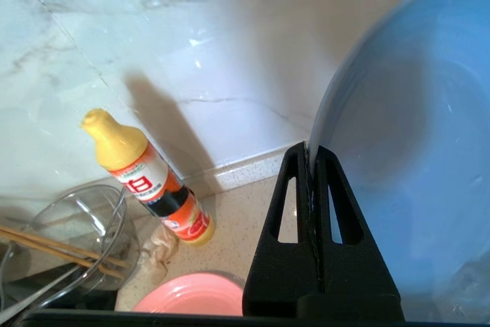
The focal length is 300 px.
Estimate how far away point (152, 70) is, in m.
0.337
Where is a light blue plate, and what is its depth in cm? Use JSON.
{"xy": [440, 159], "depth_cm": 18.1}
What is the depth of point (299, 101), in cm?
40.2
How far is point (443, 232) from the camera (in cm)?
19.2
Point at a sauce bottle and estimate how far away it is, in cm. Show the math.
Position in the image: (146, 177)
Edges: (132, 193), (163, 159)
Apparent size = √((163 - 132)² + (193 - 159)²) = 46 px
True size ≈ 5.0 cm
Distance = focal length · true size / apparent size = 300 · 5.0 / 46 = 32.6 cm
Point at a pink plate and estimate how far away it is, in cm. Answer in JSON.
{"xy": [191, 295], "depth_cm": 38.7}
